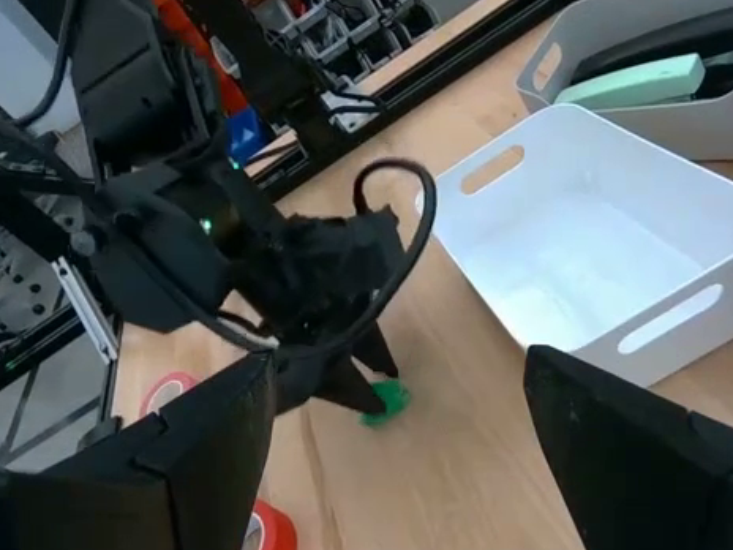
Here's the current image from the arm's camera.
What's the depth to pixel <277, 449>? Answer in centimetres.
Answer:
About 40.7 centimetres
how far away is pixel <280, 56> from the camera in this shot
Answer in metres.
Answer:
About 0.573 metres
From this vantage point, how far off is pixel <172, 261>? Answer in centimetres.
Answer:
About 23.0 centimetres
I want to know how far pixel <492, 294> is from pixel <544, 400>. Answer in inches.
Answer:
About 12.2 inches
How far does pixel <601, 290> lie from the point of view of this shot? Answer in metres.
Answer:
About 0.359 metres
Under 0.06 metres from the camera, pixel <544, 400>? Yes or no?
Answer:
No
